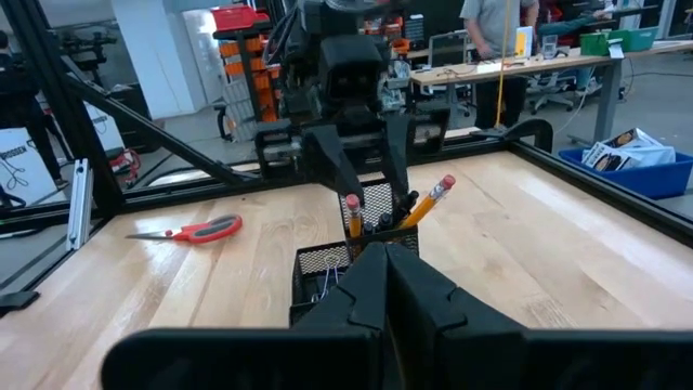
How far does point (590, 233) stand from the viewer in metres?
0.379

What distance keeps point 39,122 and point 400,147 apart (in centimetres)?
325.6

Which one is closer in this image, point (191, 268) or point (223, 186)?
point (191, 268)

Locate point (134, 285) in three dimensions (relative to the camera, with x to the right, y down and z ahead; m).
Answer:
(-0.244, 0.102, 0.401)

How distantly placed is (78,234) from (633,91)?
16.138 feet

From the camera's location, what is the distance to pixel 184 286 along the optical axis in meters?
0.387

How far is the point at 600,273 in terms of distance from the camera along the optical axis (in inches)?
12.64

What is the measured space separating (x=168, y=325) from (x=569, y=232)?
0.425 metres

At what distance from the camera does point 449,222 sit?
17.14 inches

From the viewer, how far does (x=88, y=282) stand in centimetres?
41.8

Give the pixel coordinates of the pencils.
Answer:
(434,197)

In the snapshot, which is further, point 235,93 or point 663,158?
point 235,93

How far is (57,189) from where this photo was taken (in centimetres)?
270.8

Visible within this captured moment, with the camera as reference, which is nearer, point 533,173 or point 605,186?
point 605,186

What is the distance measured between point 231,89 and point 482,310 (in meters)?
2.681

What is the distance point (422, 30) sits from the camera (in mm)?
3386

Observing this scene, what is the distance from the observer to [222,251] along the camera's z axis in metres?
0.444

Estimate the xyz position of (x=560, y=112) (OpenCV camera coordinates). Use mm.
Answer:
(2154, -852, 3554)
